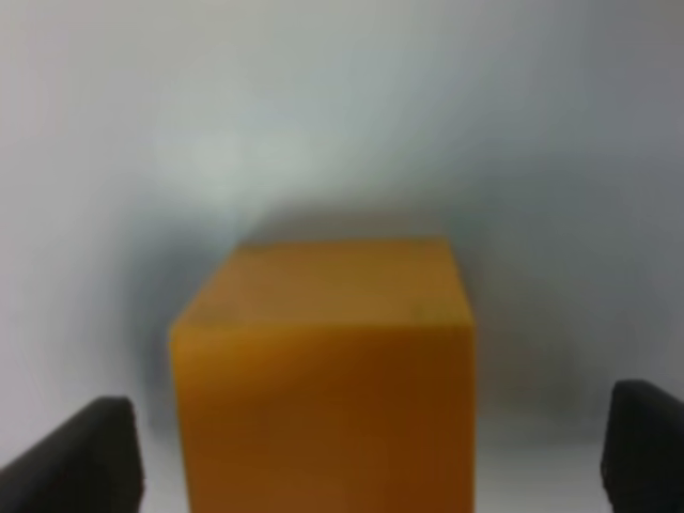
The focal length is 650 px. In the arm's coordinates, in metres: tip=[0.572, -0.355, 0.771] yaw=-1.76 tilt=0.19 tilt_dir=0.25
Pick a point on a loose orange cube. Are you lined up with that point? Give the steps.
Loose orange cube: at (321, 375)
Going straight down, the gripper lands at: (357, 419)
Offset right in the image ≈ -0.004 m
Offset up in the image ≈ 0.023 m
Image right, in the arm's axes = (cos(yaw), sin(yaw)) = (cos(-1.76), sin(-1.76)) = (-0.188, -0.982)
Image up, in the arm's axes = (-sin(yaw), cos(yaw)) = (0.982, -0.188)
Move = offset right · image right + offset up · image up = -0.004 · (-0.188, -0.982) + 0.023 · (0.982, -0.188) = (0.023, 0.000) m
Target = tip + move = (0.572, -0.355) + (0.023, 0.000) = (0.595, -0.355) m
Distance to move = √(0.023² + 0.000²) = 0.023 m
Lined up (within 0.02 m)? 0.023 ≥ 0.02, so no
